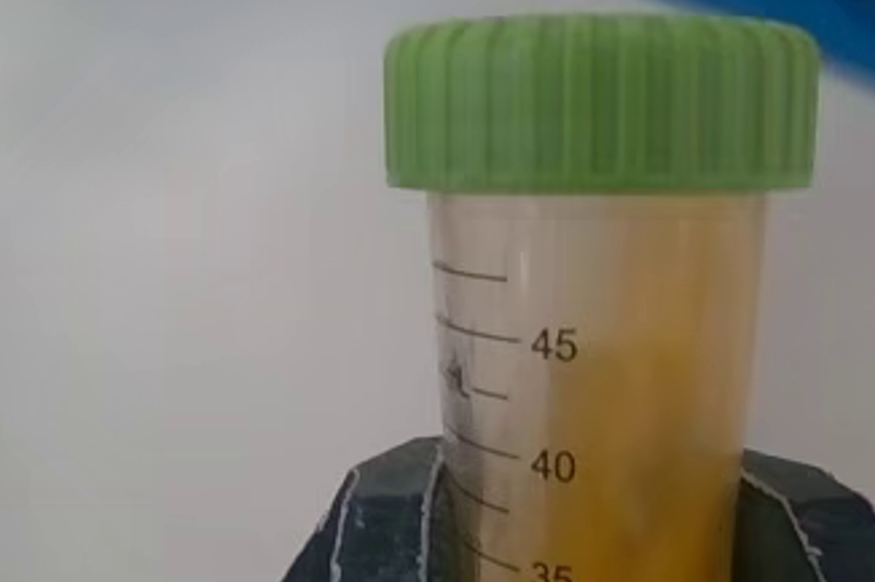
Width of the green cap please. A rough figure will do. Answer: Approximately 12 millimetres
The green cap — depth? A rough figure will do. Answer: Approximately 73 millimetres
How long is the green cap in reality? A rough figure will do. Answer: Approximately 32 millimetres
